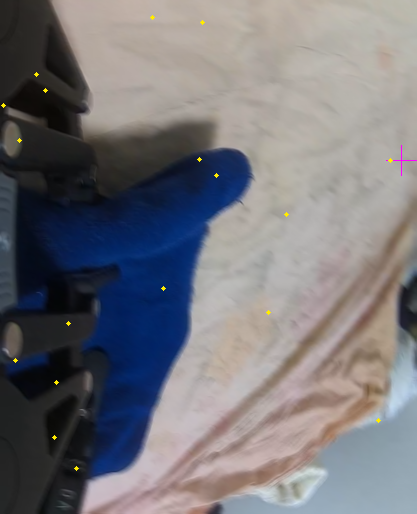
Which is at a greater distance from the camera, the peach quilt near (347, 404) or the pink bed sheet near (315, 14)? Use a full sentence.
Of the peach quilt near (347, 404) and the pink bed sheet near (315, 14), the one sitting further away is the peach quilt.
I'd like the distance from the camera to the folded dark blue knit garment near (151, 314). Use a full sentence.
Measured from the camera, the folded dark blue knit garment near (151, 314) is 199mm away.
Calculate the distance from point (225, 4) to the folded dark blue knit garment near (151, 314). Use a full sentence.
Taking depth into account, point (225, 4) and the folded dark blue knit garment near (151, 314) are 176mm apart.
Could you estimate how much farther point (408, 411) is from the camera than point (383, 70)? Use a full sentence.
Relative to point (383, 70), point (408, 411) is further back by 1526mm.
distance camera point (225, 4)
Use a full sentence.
Measured from the camera, point (225, 4) is 138mm away.
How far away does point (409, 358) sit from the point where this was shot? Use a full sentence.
From the lens, point (409, 358) is about 659mm away.
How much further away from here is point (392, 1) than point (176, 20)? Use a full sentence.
Depth-wise, point (392, 1) exceeds point (176, 20) by 75mm.
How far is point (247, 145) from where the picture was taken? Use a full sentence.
The z-distance from the camera to point (247, 145) is 200mm.
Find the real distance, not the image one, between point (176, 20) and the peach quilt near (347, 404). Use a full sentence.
The real-world distance between point (176, 20) and the peach quilt near (347, 404) is approximately 694mm.
